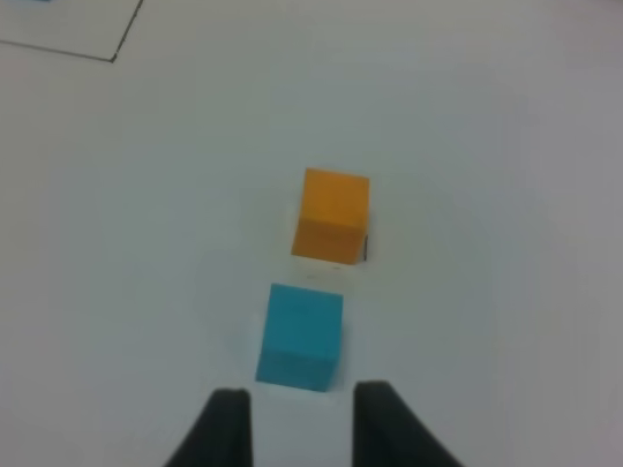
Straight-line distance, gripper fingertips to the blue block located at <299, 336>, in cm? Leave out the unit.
24.1
